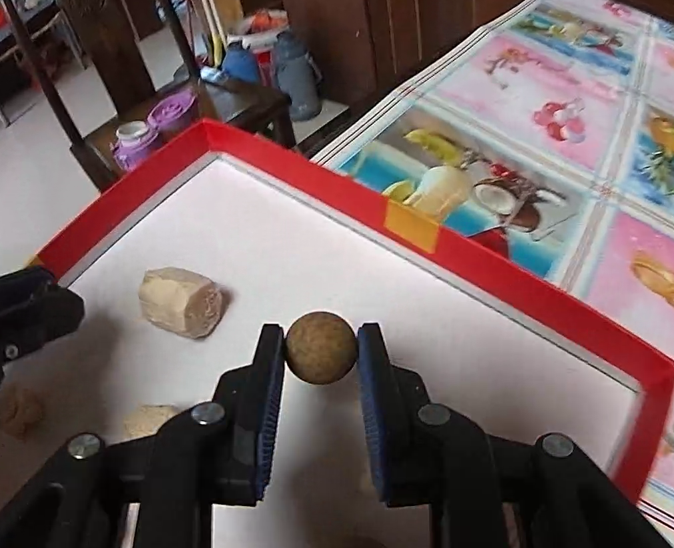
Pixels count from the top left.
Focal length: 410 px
> Quick one: depth of the round brown fruit @ (322,347)? Round it.
0.11 m
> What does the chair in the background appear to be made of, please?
Dark wood
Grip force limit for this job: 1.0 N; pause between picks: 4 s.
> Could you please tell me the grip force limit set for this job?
1.0 N
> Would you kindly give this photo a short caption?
Robot gripper at work over a red-rimmed tray
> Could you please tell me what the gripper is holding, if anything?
A round brown ball-like object
